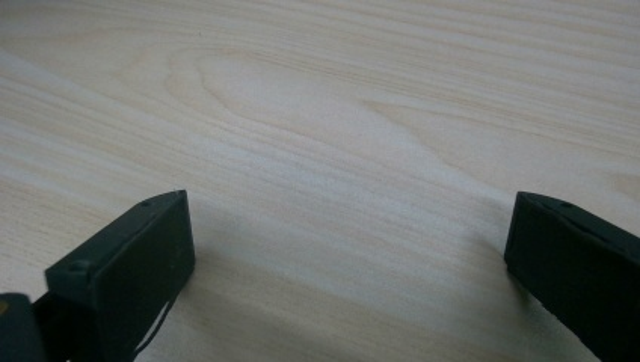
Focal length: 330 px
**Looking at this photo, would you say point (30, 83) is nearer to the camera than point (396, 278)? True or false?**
False.

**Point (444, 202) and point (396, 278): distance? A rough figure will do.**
Just about 1 inch.

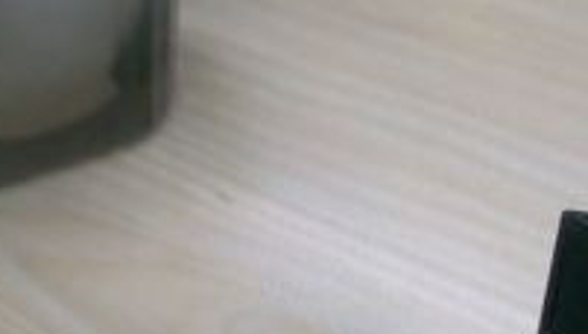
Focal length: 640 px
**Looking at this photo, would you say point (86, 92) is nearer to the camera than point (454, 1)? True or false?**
True.

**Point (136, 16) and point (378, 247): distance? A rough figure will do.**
Just about 5 inches.

